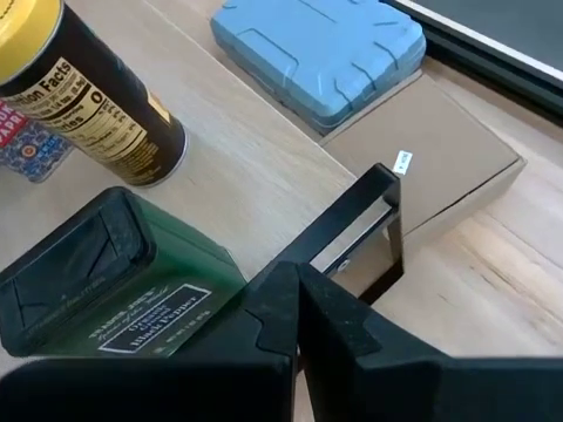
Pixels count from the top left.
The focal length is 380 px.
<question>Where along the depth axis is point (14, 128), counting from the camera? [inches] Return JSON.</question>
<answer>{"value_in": 7.9}</answer>
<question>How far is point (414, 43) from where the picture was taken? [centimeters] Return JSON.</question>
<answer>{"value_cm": 32.5}</answer>
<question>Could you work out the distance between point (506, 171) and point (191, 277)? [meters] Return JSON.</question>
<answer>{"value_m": 0.231}</answer>
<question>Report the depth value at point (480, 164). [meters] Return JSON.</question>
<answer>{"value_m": 0.267}</answer>
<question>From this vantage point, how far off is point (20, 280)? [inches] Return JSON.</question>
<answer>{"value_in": 4.4}</answer>
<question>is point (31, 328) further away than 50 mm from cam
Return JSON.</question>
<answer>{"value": true}</answer>
